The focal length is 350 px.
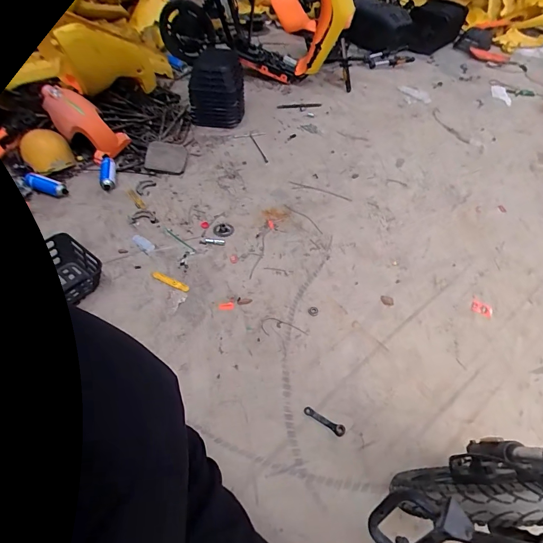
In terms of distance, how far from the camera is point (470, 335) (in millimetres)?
1222

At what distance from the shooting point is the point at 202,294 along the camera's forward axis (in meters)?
1.241

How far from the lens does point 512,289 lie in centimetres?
136.1

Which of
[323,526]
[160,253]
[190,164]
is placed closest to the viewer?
[323,526]

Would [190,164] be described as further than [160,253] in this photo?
Yes

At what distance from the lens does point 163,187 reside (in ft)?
5.051

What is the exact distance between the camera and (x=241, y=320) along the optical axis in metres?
1.198

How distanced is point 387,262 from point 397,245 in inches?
4.64

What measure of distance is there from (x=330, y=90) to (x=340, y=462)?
216.7 centimetres

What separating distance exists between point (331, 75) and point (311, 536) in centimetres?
253.5

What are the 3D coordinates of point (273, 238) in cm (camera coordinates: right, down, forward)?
(1.0, -13.7, 145.2)

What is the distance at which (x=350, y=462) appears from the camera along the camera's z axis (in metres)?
0.950

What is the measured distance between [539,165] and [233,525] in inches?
91.25

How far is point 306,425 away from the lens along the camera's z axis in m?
1.002

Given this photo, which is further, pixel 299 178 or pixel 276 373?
pixel 299 178

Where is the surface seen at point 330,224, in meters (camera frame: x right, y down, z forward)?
(0.259, -0.205, 1.538)

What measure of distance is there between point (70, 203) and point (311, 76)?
5.525ft

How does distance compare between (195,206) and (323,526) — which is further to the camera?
(195,206)

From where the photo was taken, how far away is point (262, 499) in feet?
2.896

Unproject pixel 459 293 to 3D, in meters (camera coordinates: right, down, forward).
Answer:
(0.717, 0.084, 1.342)

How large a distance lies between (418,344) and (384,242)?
0.477 metres

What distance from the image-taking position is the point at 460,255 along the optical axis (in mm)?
1466

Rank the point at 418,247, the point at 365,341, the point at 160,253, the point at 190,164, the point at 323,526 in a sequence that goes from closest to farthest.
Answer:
1. the point at 323,526
2. the point at 365,341
3. the point at 160,253
4. the point at 418,247
5. the point at 190,164
